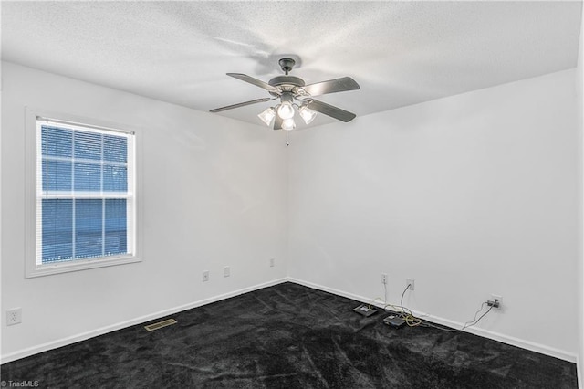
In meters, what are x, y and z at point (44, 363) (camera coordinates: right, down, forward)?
(-1.97, 1.35, 2.42)

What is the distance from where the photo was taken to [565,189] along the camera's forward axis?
2539 mm

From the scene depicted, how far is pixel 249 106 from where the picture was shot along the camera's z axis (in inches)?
140

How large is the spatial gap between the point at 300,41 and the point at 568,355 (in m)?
3.26

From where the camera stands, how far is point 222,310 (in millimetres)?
3602

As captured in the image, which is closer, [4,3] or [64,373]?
[4,3]

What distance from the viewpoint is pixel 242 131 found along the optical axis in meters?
4.27

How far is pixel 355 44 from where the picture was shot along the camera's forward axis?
7.00 ft

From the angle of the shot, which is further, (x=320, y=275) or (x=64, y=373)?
(x=320, y=275)

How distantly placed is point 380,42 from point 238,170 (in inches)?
103

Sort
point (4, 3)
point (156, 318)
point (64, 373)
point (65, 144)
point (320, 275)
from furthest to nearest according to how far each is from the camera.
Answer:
point (320, 275), point (156, 318), point (65, 144), point (64, 373), point (4, 3)

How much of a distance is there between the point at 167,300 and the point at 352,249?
2.36 m

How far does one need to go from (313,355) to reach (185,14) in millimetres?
2675

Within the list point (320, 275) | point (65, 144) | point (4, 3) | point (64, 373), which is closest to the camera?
point (4, 3)

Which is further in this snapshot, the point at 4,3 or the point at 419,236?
the point at 419,236

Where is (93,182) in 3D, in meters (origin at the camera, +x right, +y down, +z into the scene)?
(-1.94, -0.12, 2.98)

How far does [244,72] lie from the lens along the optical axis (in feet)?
8.57

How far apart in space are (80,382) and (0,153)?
1.89m

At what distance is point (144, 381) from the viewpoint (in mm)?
2225

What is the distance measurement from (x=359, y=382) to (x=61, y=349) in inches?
99.9

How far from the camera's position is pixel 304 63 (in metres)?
2.43

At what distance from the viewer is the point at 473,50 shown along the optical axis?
7.29ft

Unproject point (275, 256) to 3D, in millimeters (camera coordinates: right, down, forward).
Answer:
(-262, 955, 4715)
